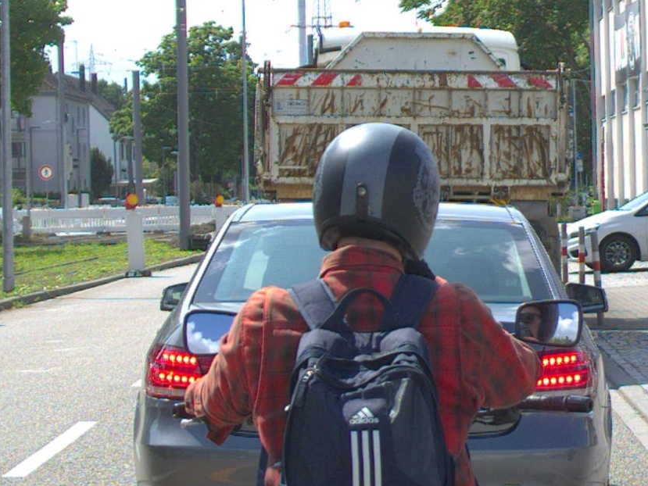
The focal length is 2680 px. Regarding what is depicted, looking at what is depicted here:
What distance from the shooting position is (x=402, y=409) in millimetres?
4677

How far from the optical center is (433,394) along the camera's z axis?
4.68 meters

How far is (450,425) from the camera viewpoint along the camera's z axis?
15.7ft

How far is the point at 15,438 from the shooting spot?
16.4 m

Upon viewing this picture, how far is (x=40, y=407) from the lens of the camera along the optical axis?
18527 millimetres

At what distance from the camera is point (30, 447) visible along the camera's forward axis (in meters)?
15.8
